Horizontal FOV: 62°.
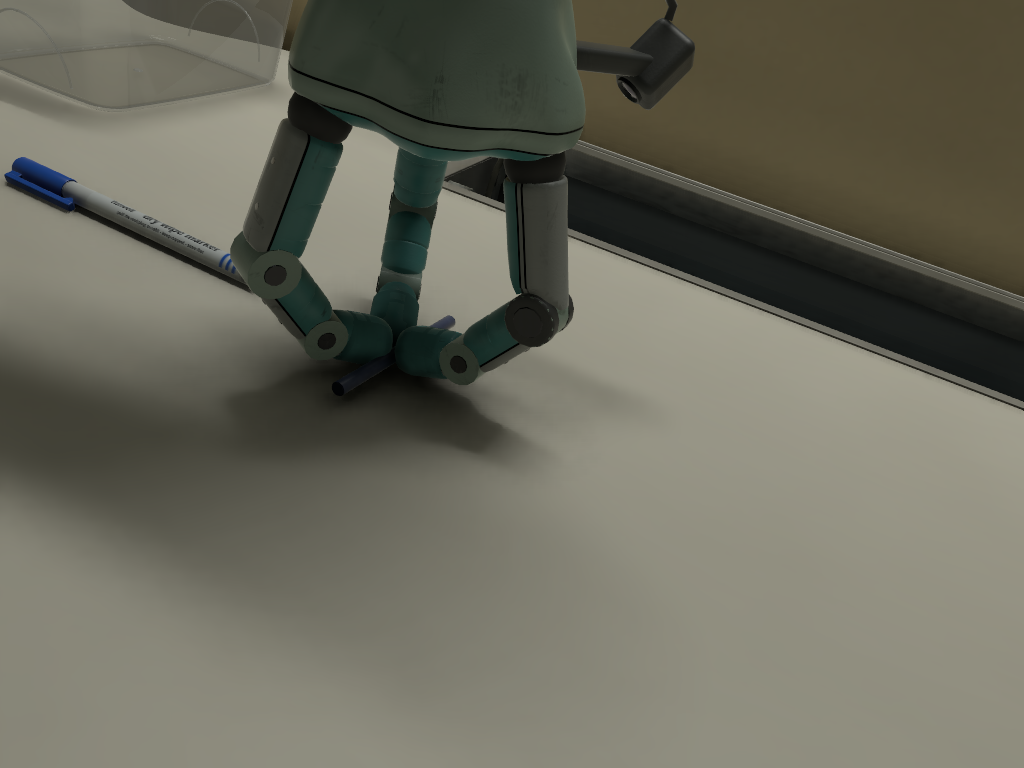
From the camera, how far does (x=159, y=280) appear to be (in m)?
0.34

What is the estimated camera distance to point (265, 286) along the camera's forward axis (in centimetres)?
26.9

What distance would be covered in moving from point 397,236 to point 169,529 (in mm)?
149

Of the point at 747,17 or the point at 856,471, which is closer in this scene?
the point at 856,471

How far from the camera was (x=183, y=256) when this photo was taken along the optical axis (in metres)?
0.36

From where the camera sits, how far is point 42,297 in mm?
310

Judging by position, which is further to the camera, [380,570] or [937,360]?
[937,360]

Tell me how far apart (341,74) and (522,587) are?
151mm

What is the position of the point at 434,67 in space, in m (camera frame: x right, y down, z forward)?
(-0.020, -0.083, 0.227)

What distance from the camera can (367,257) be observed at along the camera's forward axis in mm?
401

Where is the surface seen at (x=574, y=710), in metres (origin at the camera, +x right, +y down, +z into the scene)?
(0.015, 0.080, 0.212)

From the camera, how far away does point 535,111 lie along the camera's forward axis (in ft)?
0.79

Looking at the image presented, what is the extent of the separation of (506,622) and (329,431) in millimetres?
92

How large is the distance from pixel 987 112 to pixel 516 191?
42.4cm

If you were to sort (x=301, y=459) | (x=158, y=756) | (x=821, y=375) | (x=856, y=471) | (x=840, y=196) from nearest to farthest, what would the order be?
(x=158, y=756) → (x=301, y=459) → (x=856, y=471) → (x=821, y=375) → (x=840, y=196)

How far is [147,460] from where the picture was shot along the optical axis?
9.89 inches

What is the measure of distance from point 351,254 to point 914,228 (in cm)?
39.7

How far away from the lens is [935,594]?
285 mm

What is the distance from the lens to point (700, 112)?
609 millimetres

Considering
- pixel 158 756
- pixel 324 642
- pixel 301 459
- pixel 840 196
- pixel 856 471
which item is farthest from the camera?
pixel 840 196

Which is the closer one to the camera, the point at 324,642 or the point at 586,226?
the point at 324,642

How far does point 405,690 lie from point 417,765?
0.02m

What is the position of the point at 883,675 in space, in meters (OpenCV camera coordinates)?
(0.107, 0.084, 0.247)
